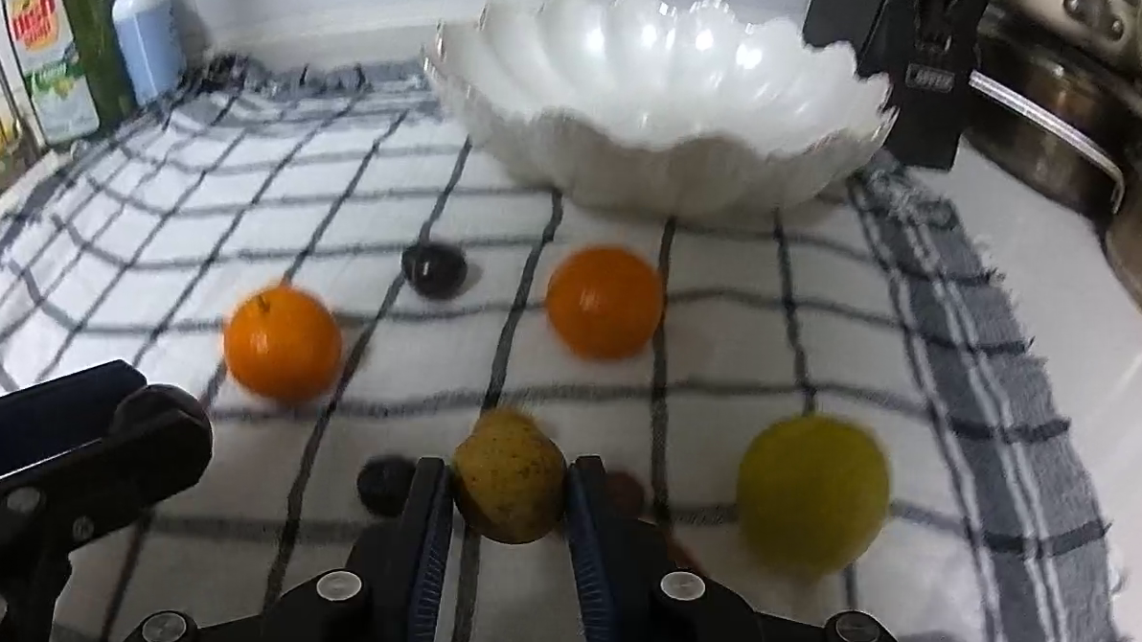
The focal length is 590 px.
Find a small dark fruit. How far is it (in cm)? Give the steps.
Pixel: (433, 266)
Endpoints: (402, 267), (467, 275)
Apparent size = √((467 − 402)² + (275 − 267)²) = 65 px
Real size ≈ 2.8 cm
Distance from the camera = focal length × real size ÷ apparent size = 590 × 2.8 ÷ 65 = 25.4 cm
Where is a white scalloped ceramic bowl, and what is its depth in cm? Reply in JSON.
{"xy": [641, 103], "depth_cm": 39.9}
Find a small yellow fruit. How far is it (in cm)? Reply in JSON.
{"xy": [811, 495], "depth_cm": 13.6}
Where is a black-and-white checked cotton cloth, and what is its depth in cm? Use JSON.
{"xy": [859, 306], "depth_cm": 24.1}
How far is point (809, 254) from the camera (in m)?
0.272
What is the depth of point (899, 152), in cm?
34.3
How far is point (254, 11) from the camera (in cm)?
48.3
